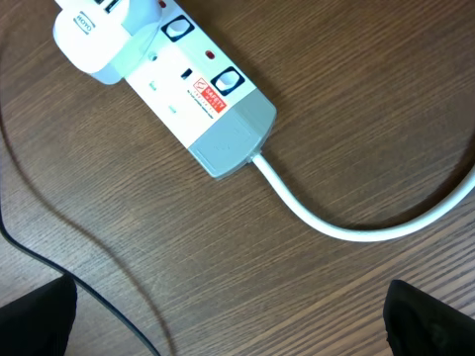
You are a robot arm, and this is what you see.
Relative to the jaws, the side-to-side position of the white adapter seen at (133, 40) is 0.063 metres left.
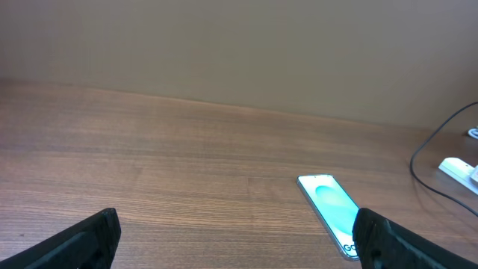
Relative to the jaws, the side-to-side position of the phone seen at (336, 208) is 0.141 metres right.
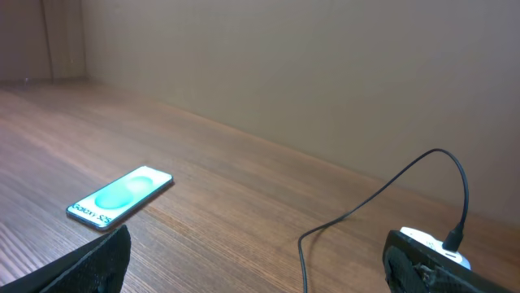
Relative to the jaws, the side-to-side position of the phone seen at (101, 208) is 0.211 metres left.
